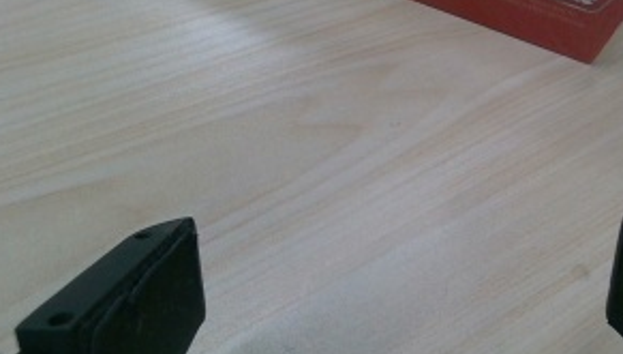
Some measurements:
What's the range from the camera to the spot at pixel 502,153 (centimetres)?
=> around 17.4 cm
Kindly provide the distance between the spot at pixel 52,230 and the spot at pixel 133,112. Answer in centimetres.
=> around 5.1 cm
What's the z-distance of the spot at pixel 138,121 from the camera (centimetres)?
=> around 17.8 cm
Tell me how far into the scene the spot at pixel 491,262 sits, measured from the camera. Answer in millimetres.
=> around 150 mm
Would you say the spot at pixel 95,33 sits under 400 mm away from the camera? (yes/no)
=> yes
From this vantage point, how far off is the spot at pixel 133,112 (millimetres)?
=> around 180 mm
